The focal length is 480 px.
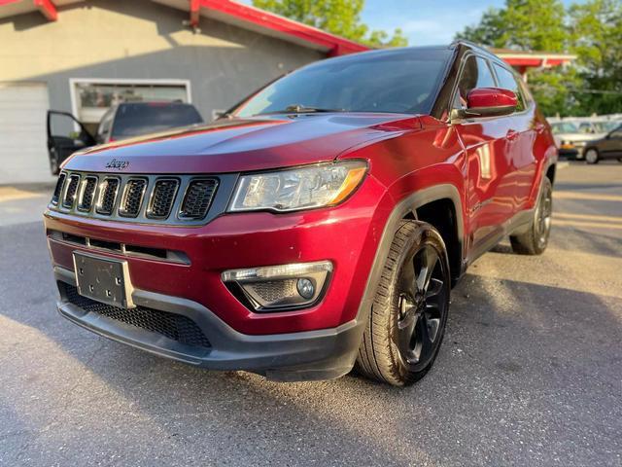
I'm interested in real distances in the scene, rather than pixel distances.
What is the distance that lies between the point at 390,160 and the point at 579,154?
893 inches

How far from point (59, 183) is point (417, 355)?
2057 millimetres

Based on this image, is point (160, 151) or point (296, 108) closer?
point (160, 151)

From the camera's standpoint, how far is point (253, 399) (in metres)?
2.28

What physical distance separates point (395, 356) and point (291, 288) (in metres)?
0.65

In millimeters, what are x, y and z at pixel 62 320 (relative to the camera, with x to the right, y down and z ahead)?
(-1712, 600, 3312)

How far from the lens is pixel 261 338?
1804mm

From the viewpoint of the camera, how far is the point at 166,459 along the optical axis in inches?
74.0

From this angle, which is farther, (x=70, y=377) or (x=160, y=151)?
(x=70, y=377)

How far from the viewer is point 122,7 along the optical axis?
41.3 ft

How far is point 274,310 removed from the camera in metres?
1.81

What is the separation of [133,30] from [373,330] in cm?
1308

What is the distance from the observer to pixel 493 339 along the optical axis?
2895 mm

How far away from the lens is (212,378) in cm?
246

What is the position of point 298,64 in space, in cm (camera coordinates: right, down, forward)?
(-35, -486, 1384)

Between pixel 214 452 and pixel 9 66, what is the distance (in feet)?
44.4

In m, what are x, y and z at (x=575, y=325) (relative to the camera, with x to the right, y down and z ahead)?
(1.71, 0.59, 3.11)

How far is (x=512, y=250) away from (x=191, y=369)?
3630 mm

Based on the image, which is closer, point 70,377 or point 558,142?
point 70,377

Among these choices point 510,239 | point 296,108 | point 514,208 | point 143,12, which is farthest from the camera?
point 143,12

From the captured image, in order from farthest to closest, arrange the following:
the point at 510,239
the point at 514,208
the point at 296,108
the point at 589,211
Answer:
the point at 589,211, the point at 510,239, the point at 514,208, the point at 296,108

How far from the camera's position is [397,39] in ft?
122

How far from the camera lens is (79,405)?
2281mm
